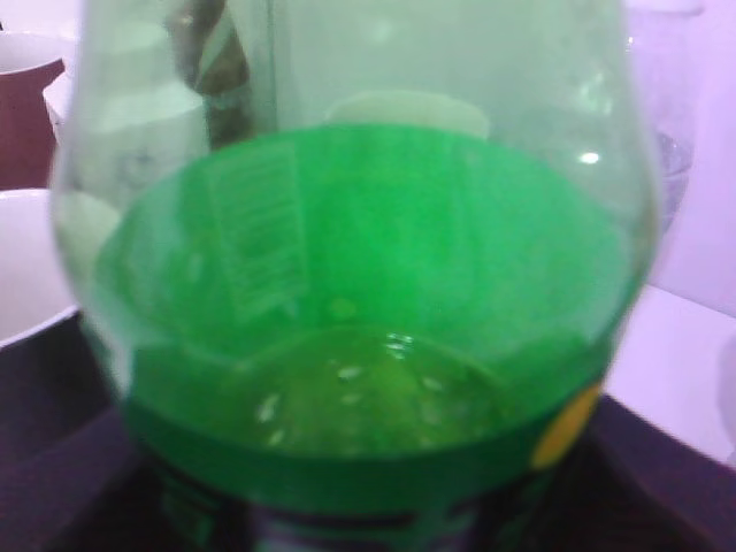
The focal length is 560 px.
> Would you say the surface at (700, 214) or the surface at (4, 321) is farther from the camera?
surface at (700, 214)
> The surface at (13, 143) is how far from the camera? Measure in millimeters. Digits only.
286
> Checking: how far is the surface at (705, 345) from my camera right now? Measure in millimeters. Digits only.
258
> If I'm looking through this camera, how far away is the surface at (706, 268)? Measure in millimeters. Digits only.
267
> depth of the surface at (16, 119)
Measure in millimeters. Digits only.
283
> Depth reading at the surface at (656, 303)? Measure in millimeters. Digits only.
280
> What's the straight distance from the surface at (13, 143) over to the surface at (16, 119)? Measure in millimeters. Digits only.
12
